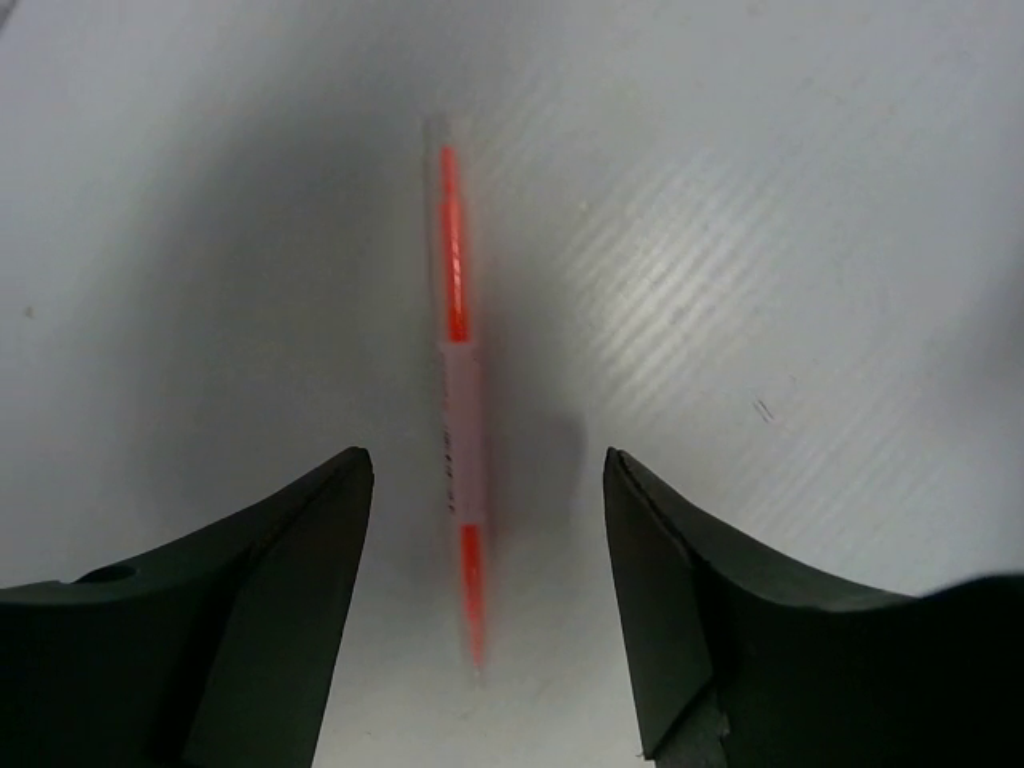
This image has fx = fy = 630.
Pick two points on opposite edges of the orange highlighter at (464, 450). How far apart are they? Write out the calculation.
Real size ≈ 15.1 cm
Edge pixels: (441, 118), (480, 669)
Size in the image = √((480 − 441)² + (669 − 118)²) = 552 px
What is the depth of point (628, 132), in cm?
15.1
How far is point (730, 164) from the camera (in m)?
0.154
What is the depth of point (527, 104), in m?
0.149
